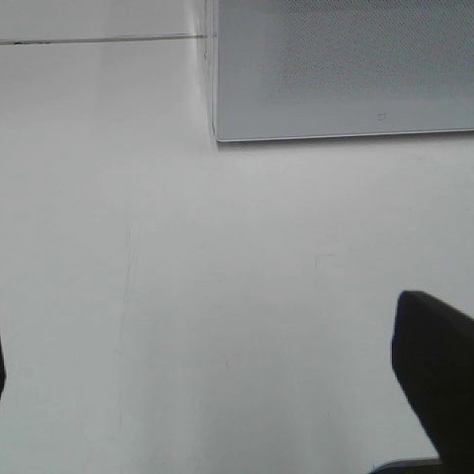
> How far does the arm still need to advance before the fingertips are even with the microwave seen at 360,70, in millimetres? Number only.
380
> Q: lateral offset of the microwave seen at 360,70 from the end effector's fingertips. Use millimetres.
158 right
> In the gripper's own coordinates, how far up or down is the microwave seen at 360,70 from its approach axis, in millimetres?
36 up
